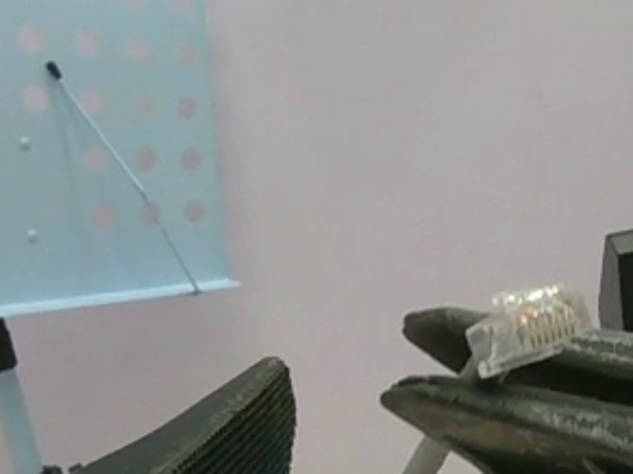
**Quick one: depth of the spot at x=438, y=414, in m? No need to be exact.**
0.16

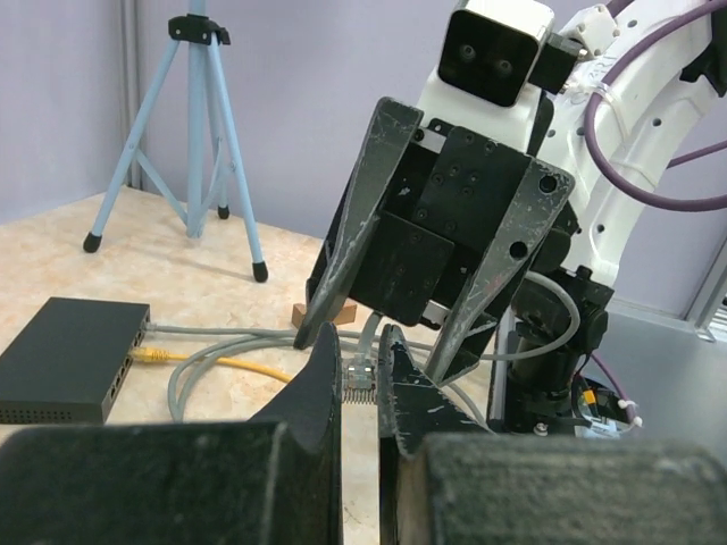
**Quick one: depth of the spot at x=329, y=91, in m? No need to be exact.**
0.80

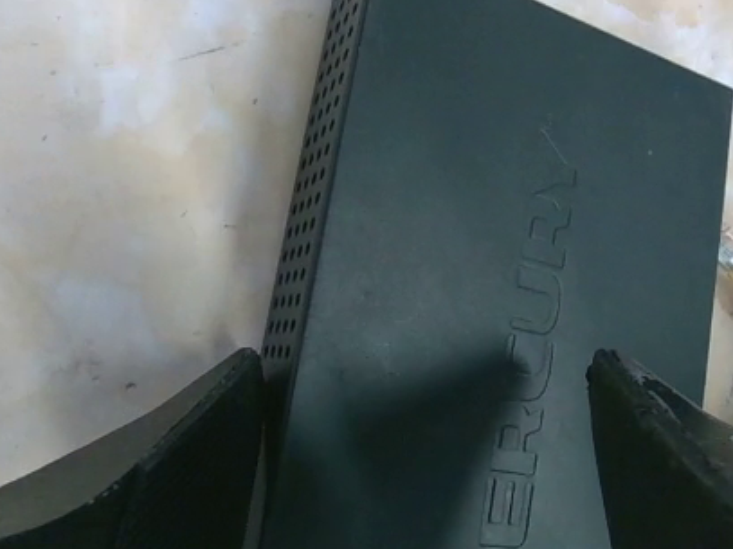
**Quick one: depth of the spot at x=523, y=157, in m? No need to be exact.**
0.16

